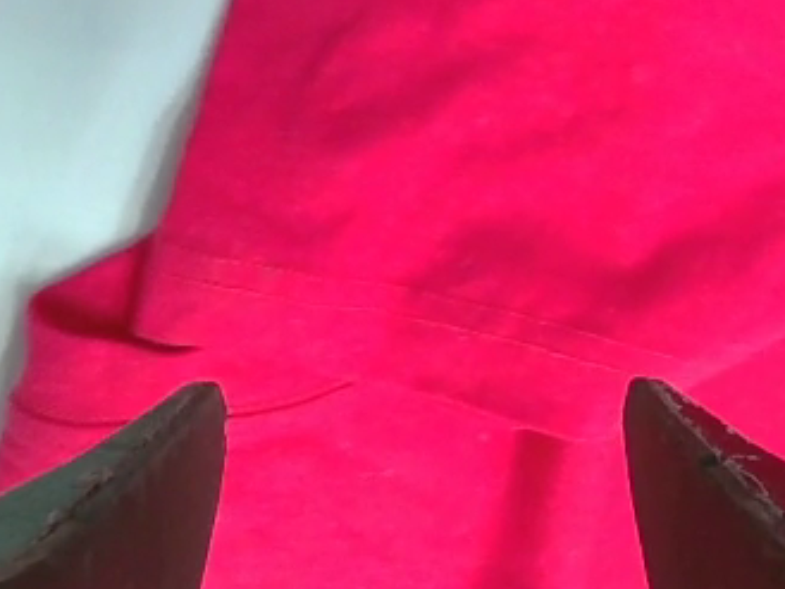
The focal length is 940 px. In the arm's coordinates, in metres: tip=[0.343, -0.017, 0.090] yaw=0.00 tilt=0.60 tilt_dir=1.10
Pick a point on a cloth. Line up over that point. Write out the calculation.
Cloth: at (697, 53)
Where the gripper would land: (329, 260)
Offset right in the picture ≈ 0.086 m
Offset up in the picture ≈ 0.045 m
Picture right, in the arm's axes = (cos(yaw), sin(yaw)) = (cos(0.00), sin(0.00)) = (1.000, 0.000)
Picture up, in the arm's axes = (-sin(yaw), cos(yaw)) = (0.000, 1.000)
Move = offset right × picture right + offset up × picture up = 0.086 × (1.000, 0.000) + 0.045 × (0.000, 1.000) = (0.086, 0.045) m
New position = tip + move = (0.343, -0.017) + (0.086, 0.045) = (0.429, 0.028) m
Distance to move = √(0.086² + 0.045²) = 0.097 m
Lined up already (within 0.02 m)? 0.097 ≥ 0.02, so no
